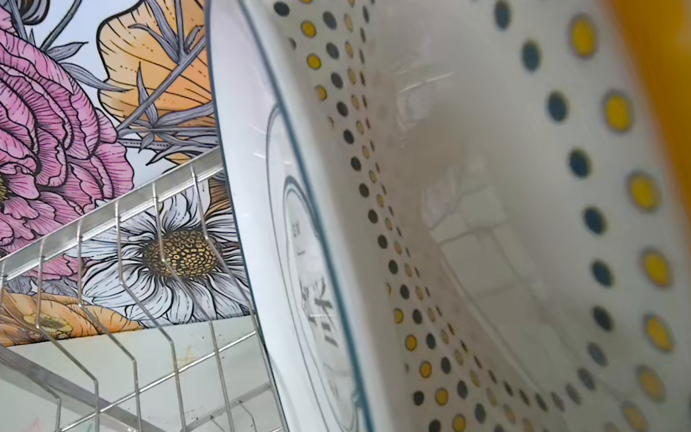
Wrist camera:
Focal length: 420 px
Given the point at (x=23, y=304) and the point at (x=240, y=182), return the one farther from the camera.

point at (x=23, y=304)

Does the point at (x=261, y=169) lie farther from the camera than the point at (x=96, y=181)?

No

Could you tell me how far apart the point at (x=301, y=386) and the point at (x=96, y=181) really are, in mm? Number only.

320

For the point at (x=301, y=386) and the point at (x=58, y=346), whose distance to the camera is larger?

point at (x=58, y=346)

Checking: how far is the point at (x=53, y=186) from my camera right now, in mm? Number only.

396

